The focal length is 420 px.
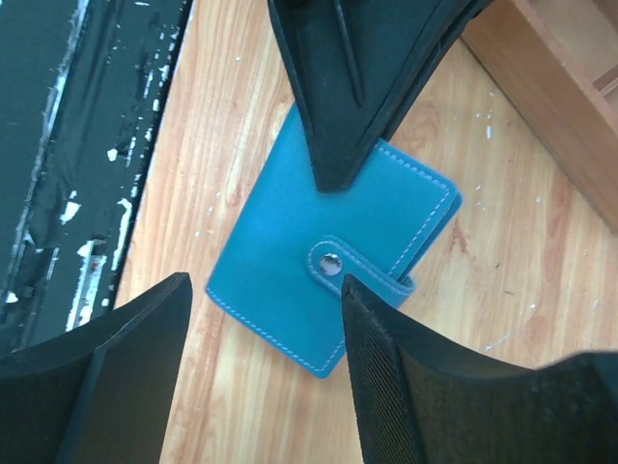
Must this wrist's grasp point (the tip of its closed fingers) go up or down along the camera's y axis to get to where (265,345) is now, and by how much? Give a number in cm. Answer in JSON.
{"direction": "down", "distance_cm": 5.1}

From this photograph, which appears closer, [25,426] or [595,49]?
[25,426]

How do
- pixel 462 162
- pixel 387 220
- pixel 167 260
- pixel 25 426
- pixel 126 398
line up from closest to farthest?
1. pixel 25 426
2. pixel 126 398
3. pixel 387 220
4. pixel 167 260
5. pixel 462 162

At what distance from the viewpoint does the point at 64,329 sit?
242 mm

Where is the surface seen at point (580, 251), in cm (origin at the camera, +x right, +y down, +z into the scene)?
(17.5, 1.3, 28.0)

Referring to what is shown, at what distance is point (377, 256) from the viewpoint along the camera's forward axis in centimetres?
17.0

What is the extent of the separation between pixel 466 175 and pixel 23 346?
0.978ft

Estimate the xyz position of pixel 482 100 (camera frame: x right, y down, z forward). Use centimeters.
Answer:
(11.5, -8.8, 28.4)

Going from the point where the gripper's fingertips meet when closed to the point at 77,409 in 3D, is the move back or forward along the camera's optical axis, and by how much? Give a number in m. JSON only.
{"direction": "back", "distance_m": 0.084}

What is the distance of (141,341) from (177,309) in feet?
0.10

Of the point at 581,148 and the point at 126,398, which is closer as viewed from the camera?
the point at 126,398

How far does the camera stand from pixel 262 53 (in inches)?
10.73

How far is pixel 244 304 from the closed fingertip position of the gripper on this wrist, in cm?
5.0

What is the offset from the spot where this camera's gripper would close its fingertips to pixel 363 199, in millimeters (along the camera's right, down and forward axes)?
(38, -32, 19)

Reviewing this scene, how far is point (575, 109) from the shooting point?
0.811 ft

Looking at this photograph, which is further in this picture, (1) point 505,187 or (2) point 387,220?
(1) point 505,187

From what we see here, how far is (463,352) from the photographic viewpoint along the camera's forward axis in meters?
0.08

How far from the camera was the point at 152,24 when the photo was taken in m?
0.27

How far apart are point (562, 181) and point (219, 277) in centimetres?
23.3

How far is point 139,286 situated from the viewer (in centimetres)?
24.9

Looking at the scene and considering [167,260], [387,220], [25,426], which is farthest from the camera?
[167,260]

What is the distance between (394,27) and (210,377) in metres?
0.21

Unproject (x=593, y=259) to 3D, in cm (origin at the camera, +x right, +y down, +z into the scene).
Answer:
(18.3, 1.8, 28.0)

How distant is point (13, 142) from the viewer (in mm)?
247

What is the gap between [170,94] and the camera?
263 millimetres

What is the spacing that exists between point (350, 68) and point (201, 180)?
14.0 centimetres

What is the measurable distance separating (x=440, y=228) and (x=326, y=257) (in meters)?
0.05
